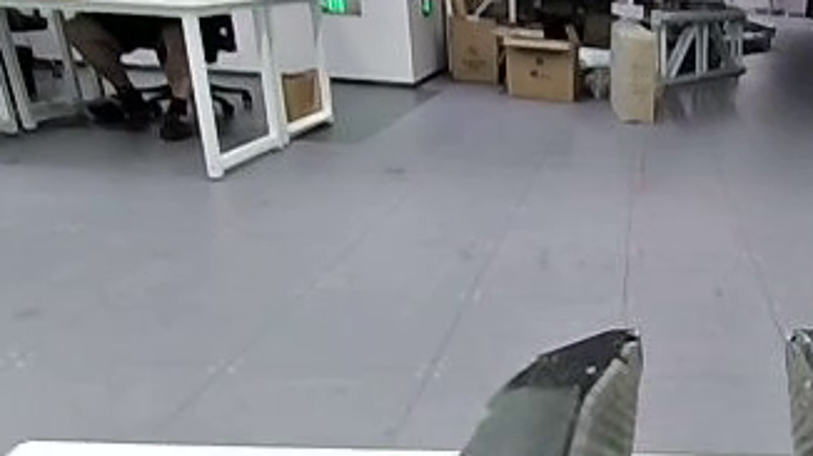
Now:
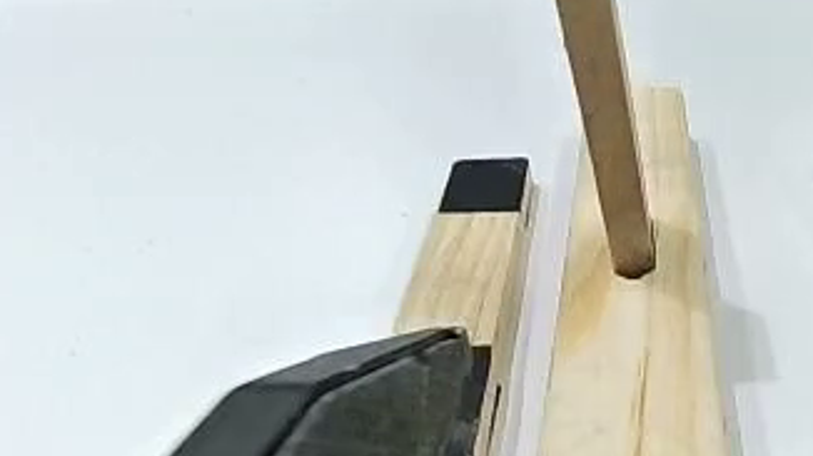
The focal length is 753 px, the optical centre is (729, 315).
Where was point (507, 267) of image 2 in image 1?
out of view
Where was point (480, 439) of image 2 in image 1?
out of view
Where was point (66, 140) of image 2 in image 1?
out of view
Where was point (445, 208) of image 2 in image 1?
out of view
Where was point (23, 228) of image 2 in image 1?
out of view
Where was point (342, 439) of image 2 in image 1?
on the gripper
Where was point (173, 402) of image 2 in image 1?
out of view
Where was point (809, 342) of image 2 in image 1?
out of view
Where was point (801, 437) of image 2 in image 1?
out of view
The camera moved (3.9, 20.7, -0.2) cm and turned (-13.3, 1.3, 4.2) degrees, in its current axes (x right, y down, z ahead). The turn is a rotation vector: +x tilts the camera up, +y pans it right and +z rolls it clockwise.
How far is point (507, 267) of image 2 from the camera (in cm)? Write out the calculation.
Same point in image 1: out of view, so can't triangulate
Depth by eye ≈ 19.8 cm
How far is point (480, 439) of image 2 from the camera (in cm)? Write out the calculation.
Same point in image 1: out of view, so can't triangulate
Depth by eye ≈ 16.1 cm
